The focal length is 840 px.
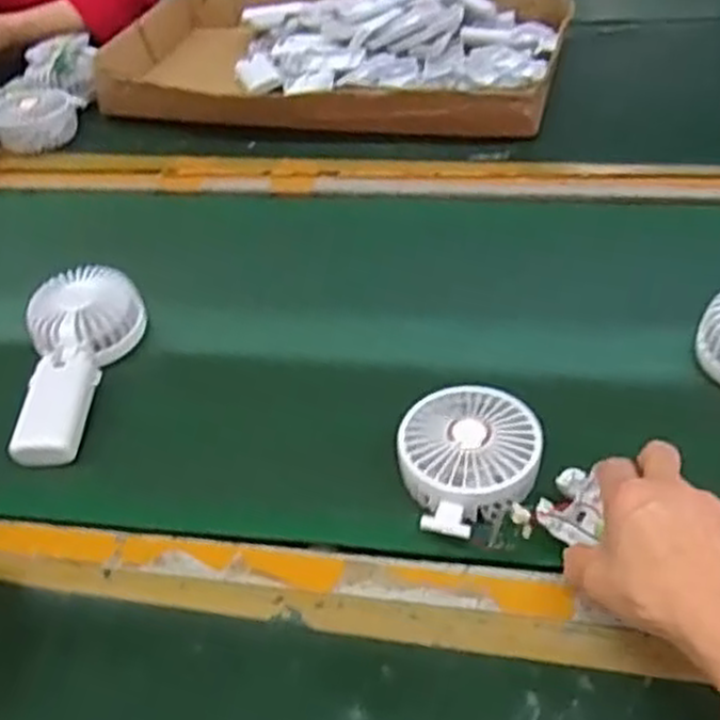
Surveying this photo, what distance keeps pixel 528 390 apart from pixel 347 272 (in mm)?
242

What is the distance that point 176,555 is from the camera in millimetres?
514

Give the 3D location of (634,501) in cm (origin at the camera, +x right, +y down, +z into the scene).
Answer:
(13.7, 7.1, 41.8)

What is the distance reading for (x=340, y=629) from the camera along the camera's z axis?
1.541ft

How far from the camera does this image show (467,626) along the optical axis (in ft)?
1.504

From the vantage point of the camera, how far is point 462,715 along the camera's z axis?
1.405 ft

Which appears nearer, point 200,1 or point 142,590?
point 142,590

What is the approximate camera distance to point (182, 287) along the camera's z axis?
2.808 feet

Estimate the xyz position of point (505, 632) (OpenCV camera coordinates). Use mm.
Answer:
(80, 149, 457)

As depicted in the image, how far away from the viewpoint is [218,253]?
84.8cm

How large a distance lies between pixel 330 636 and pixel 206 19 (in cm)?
100.4

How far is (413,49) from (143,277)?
1.402 feet

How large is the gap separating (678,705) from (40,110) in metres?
0.875

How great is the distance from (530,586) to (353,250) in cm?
42.1

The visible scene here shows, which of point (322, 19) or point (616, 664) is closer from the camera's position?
point (616, 664)

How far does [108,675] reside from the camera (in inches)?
18.38

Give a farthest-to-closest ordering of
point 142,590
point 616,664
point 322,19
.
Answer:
1. point 322,19
2. point 142,590
3. point 616,664

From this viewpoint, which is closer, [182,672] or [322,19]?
[182,672]

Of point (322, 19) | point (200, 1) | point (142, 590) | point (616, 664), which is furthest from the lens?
point (200, 1)

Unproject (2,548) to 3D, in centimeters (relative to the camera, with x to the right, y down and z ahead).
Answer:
(-22.6, 11.9, 52.7)

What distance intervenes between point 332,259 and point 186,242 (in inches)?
6.22

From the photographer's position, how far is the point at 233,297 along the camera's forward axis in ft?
2.767

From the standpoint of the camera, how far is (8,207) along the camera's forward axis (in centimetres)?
90.0
